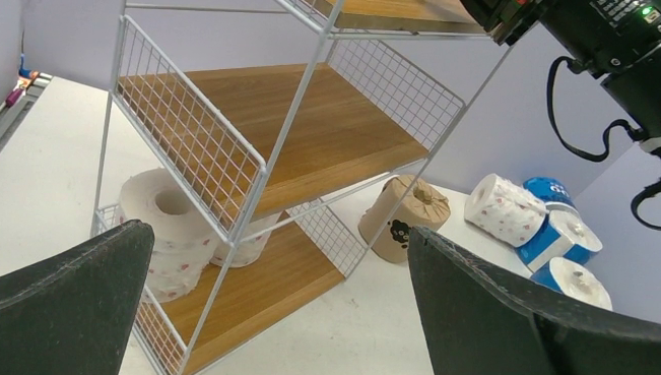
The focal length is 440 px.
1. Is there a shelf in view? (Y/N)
Y
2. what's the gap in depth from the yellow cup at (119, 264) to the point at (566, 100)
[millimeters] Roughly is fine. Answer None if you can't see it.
None
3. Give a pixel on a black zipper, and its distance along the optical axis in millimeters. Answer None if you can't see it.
None
